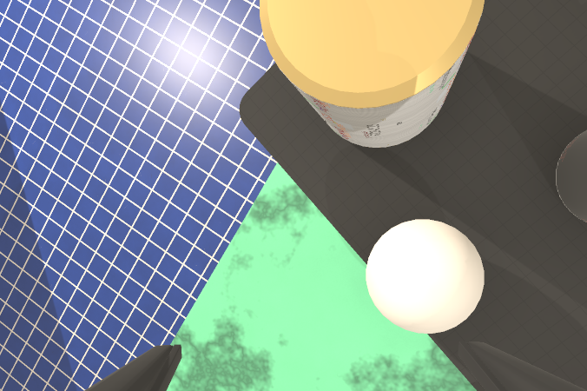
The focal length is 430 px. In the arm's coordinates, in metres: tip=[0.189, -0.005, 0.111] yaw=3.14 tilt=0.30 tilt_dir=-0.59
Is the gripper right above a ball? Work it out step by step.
Ball: at (425, 276)
Going straight down, the gripper lands at: (359, 278)
Gap right in the picture ~ 0.034 m
Gap up in the picture ~ 0.012 m
Picture right, in the arm's axes = (cos(yaw), sin(yaw)) = (cos(3.14), sin(3.14)) = (-1.000, 0.002)
Picture up, in the arm's axes = (-sin(yaw), cos(yaw)) = (-0.002, -1.000)
Move = gap right * picture right + gap up * picture up = 0.034 * (-1.000, 0.002) + 0.012 * (-0.002, -1.000) = (-0.034, -0.012) m
Target = tip + move = (0.189, -0.005) + (-0.034, -0.012) = (0.155, -0.017) m
Distance to move = sqrt((-0.034)**2 + (-0.012)**2) = 0.036 m
Lined up (within 0.02 m)? 0.036 >= 0.02, so no
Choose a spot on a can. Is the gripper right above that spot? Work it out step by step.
Can: at (372, 54)
Going straight down, the gripper lands at: (359, 278)
Gap right in the picture ~ 0.014 m
Gap up in the picture ~ 0.091 m
Picture right, in the arm's axes = (cos(yaw), sin(yaw)) = (cos(3.14), sin(3.14)) = (-1.000, 0.002)
Picture up, in the arm's axes = (-sin(yaw), cos(yaw)) = (-0.002, -1.000)
Move = gap right * picture right + gap up * picture up = 0.014 * (-1.000, 0.002) + 0.091 * (-0.002, -1.000) = (-0.014, -0.091) m
Target = tip + move = (0.189, -0.005) + (-0.014, -0.091) = (0.175, -0.096) m
Distance to move = sqrt((-0.014)**2 + (-0.091)**2) = 0.092 m
Lined up (within 0.02 m)? 0.092 >= 0.02, so no
